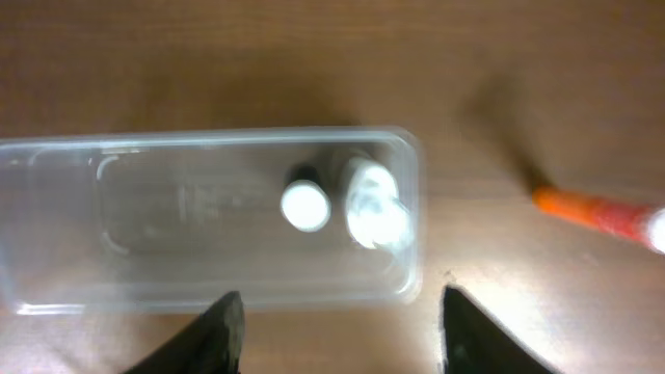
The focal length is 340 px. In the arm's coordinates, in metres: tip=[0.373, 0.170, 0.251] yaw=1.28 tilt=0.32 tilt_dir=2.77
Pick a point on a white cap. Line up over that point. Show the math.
White cap: pixel (306, 203)
Going straight down, the gripper lands at: (324, 213)
Error right in the image ~ -0.013 m
Error up in the image ~ 0.008 m
Image right, in the arm's axes = (cos(yaw), sin(yaw)) = (cos(1.28), sin(1.28)) = (0.287, 0.958)
Image up, in the arm's axes = (-sin(yaw), cos(yaw)) = (-0.958, 0.287)
Move = error right * image right + error up * image up = -0.013 * (0.287, 0.958) + 0.008 * (-0.958, 0.287) = (-0.011, -0.010) m
Goal = tip + move = (0.373, 0.170) + (-0.011, -0.010) = (0.362, 0.160) m
Length of the move = sqrt((-0.011)**2 + (-0.010)**2) = 0.015 m
Lined up to begin with (within 0.02 m)? 0.015 < 0.02, so yes
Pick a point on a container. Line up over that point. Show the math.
Container: pixel (147, 229)
Going straight down, the gripper lands at: (324, 213)
Error right in the image ~ -0.185 m
Error up in the image ~ -0.040 m
Image right, in the arm's axes = (cos(yaw), sin(yaw)) = (cos(1.28), sin(1.28)) = (0.287, 0.958)
Image up, in the arm's axes = (-sin(yaw), cos(yaw)) = (-0.958, 0.287)
Move = error right * image right + error up * image up = -0.185 * (0.287, 0.958) + (-0.040) * (-0.958, 0.287) = (-0.015, -0.189) m
Goal = tip + move = (0.373, 0.170) + (-0.015, -0.189) = (0.358, -0.019) m
Length of the move = sqrt((-0.015)**2 + (-0.189)**2) = 0.190 m
Lined up to begin with (within 0.02 m)? 0.190 >= 0.02, so no
